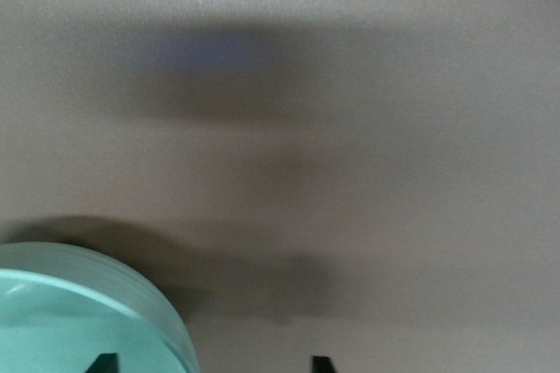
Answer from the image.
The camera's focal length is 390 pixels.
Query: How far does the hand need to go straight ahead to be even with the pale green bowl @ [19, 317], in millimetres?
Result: About 25 mm, forward only.
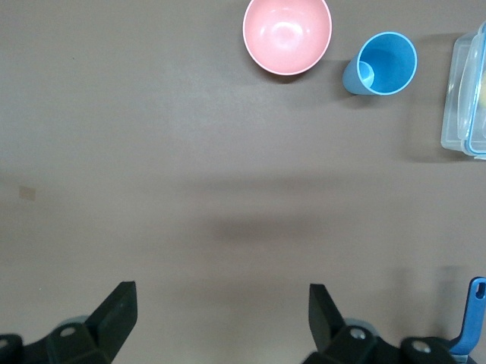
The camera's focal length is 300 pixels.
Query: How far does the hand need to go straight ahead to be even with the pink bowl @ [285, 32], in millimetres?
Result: About 347 mm, forward only.
